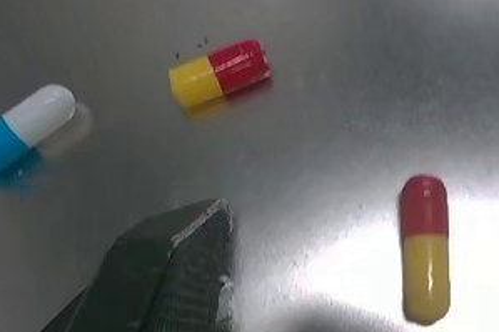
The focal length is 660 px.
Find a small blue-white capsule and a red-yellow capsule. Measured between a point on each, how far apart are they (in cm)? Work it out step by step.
Small blue-white capsule: at (12, 134), depth ≈ 10.9 cm
Red-yellow capsule: at (424, 199), depth ≈ 10.6 cm
Difference across the image ≈ 6.9 cm
Depth difference = 10.9 − 10.6 = 0.3 cm
Distance = √(difference across the image² + depth difference²) = √(6.9² + 0.3²) = 6.9 cm
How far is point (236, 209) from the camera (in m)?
0.109
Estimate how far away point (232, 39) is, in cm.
12.0
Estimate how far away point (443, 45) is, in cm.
11.8
